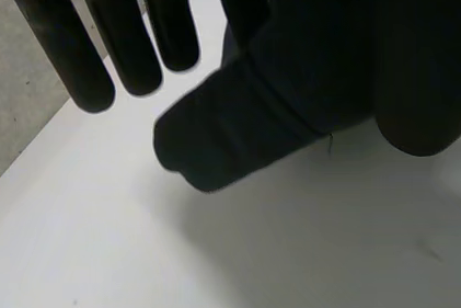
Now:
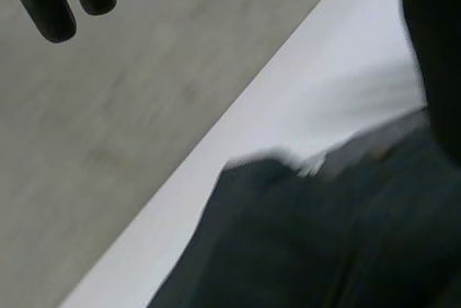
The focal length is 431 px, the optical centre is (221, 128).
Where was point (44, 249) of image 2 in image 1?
[33, 49]
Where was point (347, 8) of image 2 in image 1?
out of view
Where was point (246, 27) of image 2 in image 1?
out of view
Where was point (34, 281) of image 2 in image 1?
[25, 84]
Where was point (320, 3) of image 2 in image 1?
out of view
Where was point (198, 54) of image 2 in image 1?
out of view
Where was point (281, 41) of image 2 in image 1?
out of view
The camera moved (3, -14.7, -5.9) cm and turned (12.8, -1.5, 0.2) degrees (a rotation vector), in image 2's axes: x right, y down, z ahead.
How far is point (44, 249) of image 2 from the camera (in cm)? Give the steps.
In image 1: (33, 49)
Lens distortion: small
With the camera's turn undone = (33, 49) rotated by (-12.8, 1.5, -0.2) degrees = (49, 147)
Parallax in y = 147 - 249 = -102 px
Pixels from centre = 147 - 128 = 19 px
Depth = (focal length * move down - pixels from centre * move ahead) / parallax = (431 * (-14.7) - 19 * (-5.9)) / (-102) = (-6335.7 - (-112.1)) / (-102) = -6223.6 / (-102) = 61.0 cm
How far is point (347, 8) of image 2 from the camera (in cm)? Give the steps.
In image 1: out of view, so can't triangulate
Estimated depth ~ 76.8 cm
